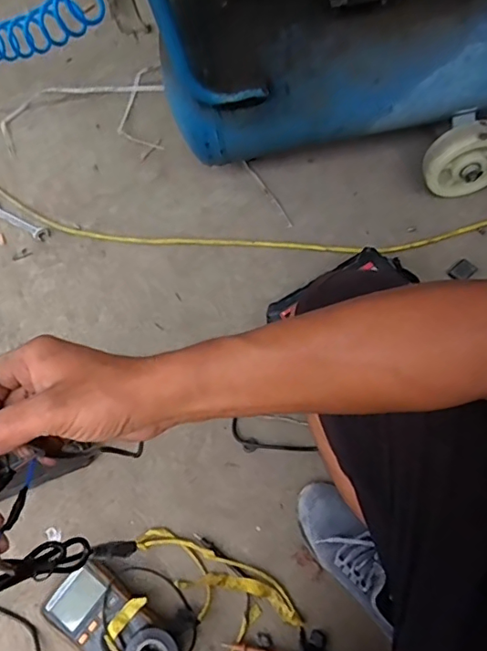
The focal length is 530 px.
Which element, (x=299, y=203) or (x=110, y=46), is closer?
(x=299, y=203)

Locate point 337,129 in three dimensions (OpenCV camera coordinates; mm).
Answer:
(144, -298, 810)

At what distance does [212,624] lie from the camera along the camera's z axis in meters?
0.66

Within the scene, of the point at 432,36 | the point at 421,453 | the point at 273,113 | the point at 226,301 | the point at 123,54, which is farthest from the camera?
the point at 123,54

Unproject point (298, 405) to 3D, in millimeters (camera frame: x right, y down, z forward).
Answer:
(37, 54, 353)

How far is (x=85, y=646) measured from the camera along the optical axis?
61.6cm

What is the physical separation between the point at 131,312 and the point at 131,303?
0.02 m

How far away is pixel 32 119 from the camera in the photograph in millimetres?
1016

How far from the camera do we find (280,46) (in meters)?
0.71

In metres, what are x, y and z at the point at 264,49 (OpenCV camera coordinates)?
(0.028, -0.364, 0.709)

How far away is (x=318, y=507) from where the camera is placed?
67.9 cm

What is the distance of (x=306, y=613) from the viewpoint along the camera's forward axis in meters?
0.66

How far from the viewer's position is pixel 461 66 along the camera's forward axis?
2.288 feet

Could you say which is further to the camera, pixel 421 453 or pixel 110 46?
pixel 110 46

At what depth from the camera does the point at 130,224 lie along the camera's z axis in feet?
3.00

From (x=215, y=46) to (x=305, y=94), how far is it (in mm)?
141

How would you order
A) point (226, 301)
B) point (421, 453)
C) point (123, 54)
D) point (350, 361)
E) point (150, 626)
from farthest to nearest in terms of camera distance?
point (123, 54), point (226, 301), point (150, 626), point (421, 453), point (350, 361)

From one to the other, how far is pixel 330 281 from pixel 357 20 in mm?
454

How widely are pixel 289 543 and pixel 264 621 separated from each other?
0.10 m

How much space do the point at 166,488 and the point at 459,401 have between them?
0.51m

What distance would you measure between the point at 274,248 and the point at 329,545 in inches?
18.48

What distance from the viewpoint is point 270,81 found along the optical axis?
0.73m

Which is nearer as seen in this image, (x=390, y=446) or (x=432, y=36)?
(x=390, y=446)
